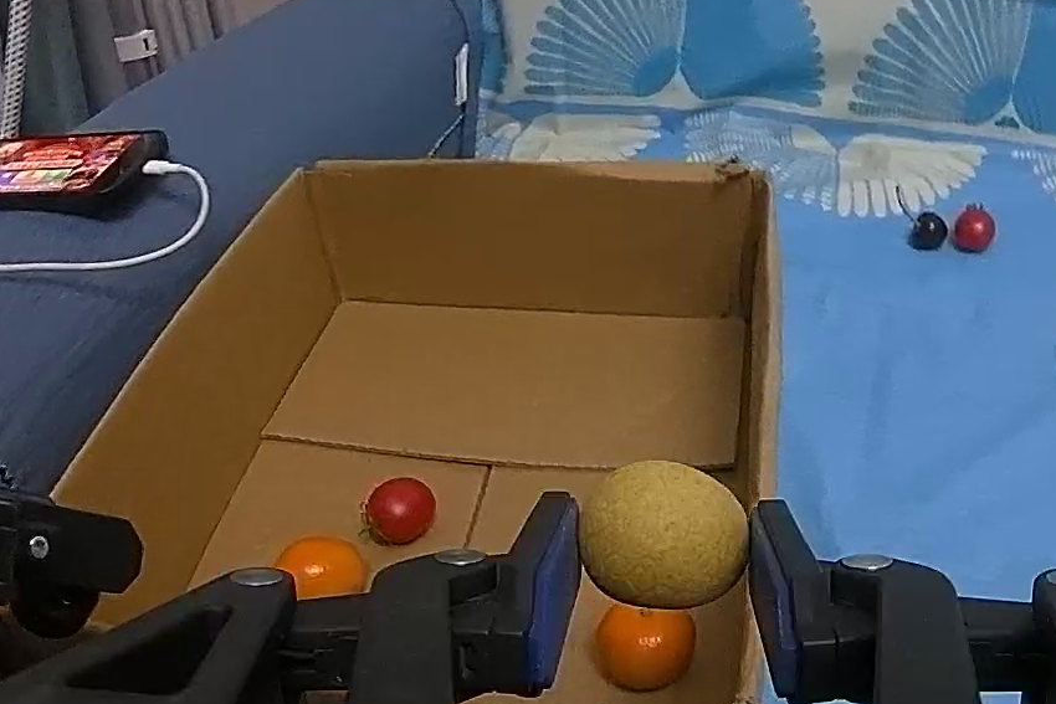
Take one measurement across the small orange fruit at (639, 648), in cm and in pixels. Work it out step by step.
Real span ≈ 3.9 cm
Opposite edges: (595, 645), (692, 653)
Span in the image = √((692 − 595)² + (653 − 645)²) = 97 px
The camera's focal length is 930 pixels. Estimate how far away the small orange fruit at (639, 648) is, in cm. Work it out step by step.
Distance from the camera = focal length × real span / span in the image = 930 × 3.9 / 97 = 37.4 cm
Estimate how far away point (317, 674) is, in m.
0.088
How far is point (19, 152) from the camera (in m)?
0.485
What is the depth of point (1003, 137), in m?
0.782
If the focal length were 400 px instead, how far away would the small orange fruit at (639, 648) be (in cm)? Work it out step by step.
Distance from the camera = focal length × real span / span in the image = 400 × 3.9 / 97 = 16.1 cm
